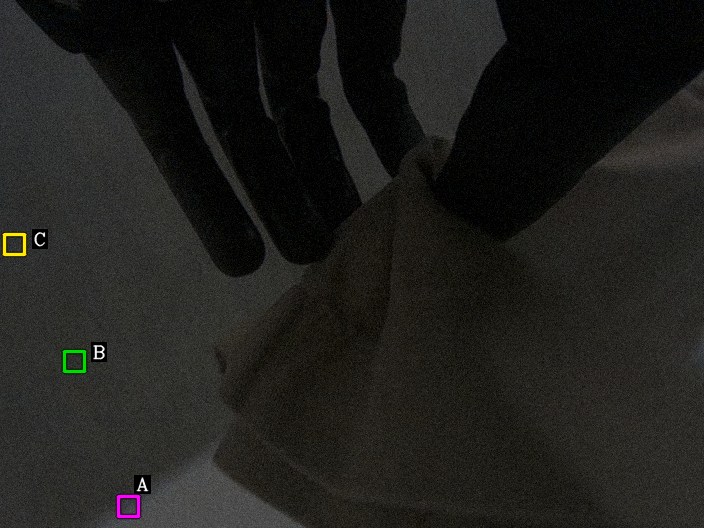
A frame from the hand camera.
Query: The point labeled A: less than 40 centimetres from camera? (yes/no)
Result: No
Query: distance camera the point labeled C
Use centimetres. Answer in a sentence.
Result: From where the picture was taken, the point labeled C is about 51.8 centimetres away.
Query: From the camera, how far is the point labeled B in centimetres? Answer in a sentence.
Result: Seen from the camera, the point labeled B lies at a depth of 54.4 centimetres.
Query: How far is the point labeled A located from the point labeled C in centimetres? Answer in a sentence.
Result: In the real scene, the point labeled A and the point labeled C are separated by 36.2 centimetres, point to point.
